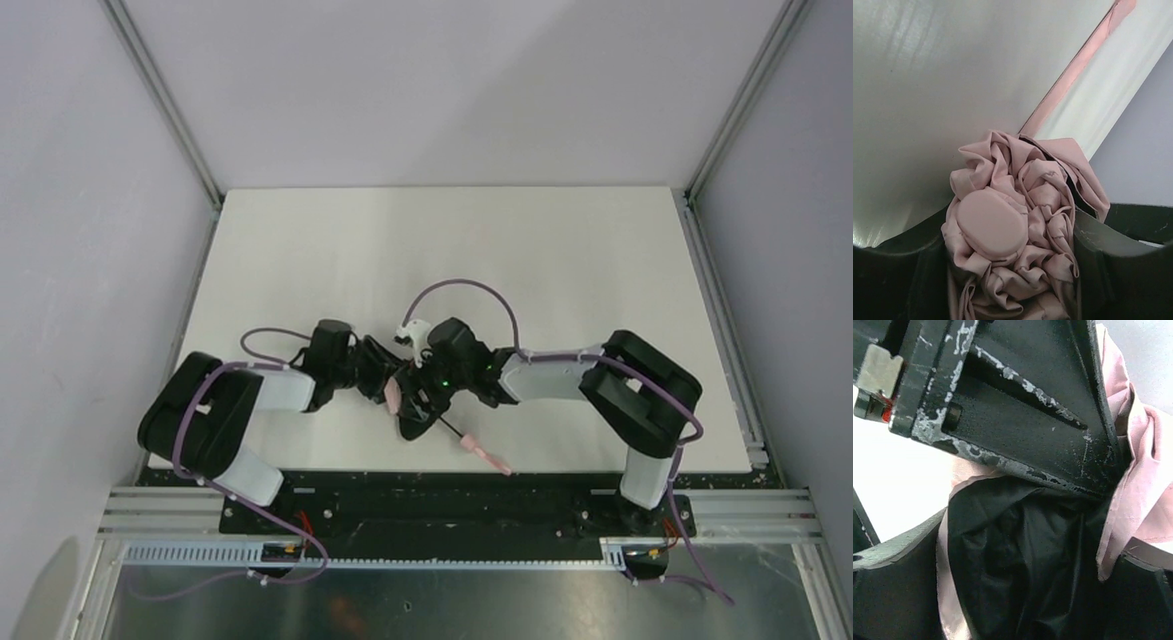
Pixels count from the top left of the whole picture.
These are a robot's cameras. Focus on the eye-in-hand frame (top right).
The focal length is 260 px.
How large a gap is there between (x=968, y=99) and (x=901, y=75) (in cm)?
3.6

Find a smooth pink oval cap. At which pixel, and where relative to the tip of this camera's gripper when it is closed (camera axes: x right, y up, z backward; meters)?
(991, 227), offset (-0.007, -0.005, 0.068)

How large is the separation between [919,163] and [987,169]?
3.2 cm

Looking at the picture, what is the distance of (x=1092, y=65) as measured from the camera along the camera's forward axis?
0.718 ft

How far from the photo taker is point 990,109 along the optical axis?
0.420ft

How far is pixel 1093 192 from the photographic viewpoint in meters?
0.132

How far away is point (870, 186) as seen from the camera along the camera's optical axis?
0.306ft

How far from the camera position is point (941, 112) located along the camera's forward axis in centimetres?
10.0

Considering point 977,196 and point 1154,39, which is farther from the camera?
point 1154,39

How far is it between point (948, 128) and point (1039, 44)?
0.206 feet

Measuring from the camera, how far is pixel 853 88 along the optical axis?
0.217 feet

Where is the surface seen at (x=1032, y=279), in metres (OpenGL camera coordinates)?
(0.006, -0.037, -0.081)

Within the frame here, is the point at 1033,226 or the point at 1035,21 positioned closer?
the point at 1033,226

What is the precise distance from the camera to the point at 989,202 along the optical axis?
0.086 metres

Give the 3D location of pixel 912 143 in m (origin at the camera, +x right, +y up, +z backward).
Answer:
(-0.038, 0.006, -0.097)

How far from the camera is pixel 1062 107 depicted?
0.726 feet

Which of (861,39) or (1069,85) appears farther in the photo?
(1069,85)

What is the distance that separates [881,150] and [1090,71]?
189 mm
